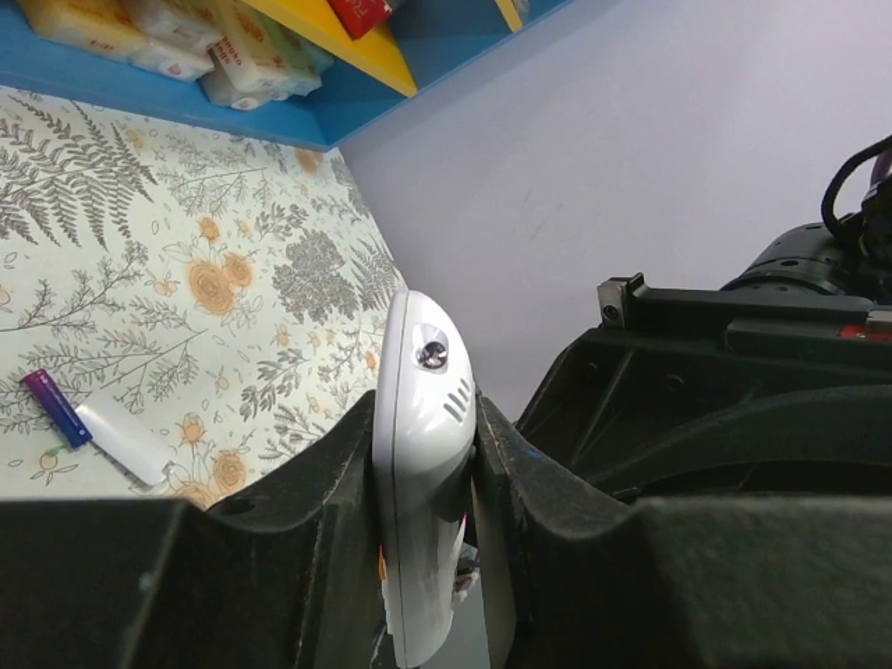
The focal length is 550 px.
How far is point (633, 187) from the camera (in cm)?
70.4
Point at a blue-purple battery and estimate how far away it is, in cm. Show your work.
Pixel: (38, 382)
Edge pixels: (32, 374), (85, 442)
Apparent size = √((85 − 32)² + (442 − 374)²) = 86 px
Physical size ≈ 4.2 cm
Distance from the camera = focal length × physical size / apparent size = 550 × 4.2 / 86 = 26.9 cm
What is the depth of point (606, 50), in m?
0.665
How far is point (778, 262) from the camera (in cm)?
21.6
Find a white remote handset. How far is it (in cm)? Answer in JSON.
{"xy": [425, 410], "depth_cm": 9.8}
